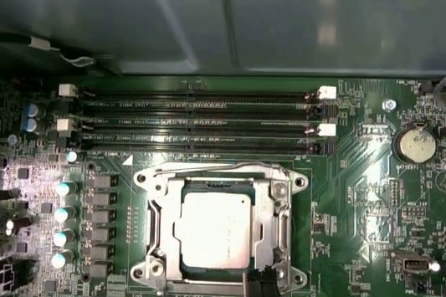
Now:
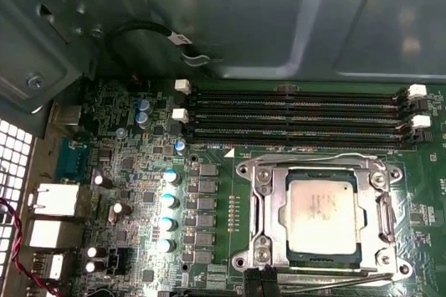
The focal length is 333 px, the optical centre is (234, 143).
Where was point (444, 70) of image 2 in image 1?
[362, 66]
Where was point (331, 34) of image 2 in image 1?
[213, 41]
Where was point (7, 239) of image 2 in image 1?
out of view
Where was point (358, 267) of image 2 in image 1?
hidden
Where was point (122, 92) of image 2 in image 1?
[13, 92]
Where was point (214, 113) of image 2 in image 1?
[110, 117]
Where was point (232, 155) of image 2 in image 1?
[130, 162]
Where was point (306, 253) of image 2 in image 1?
[198, 267]
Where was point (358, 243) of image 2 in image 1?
[252, 257]
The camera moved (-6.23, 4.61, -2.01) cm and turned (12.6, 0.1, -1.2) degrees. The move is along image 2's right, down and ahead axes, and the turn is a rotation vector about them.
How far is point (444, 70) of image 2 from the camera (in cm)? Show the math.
Same point in image 1: (362, 66)
Lens distortion: small
With the camera's turn undone = (362, 66) rotated by (-12.6, -0.1, 1.2) degrees = (359, 143)
Disparity in x = 359 - 444 = -85 px
Pixels from centre = 359 - 234 = 125 px
Depth = (focal length * move right - pixels from centre * move ahead) / disparity = (333 * (-6.23) - 125 * (-2.01)) / (-85) = (-2074.59 - (-251.25)) / (-85) = -1823.34 / (-85) = 21.5 cm
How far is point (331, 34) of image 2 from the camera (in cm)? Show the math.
Same point in image 1: (213, 41)
Lens distortion: small
With the camera's turn undone = (213, 41) rotated by (-12.6, -0.1, 1.2) degrees = (215, 117)
Disparity in x = 215 - 331 = -116 px
Pixels from centre = 215 - 234 = -19 px
Depth = (focal length * move right - pixels from centre * move ahead) / disparity = (333 * (-6.23) - (-19) * (-2.01)) / (-116) = (-2074.59 - 38.19) / (-116) = -2112.78 / (-116) = 18.2 cm
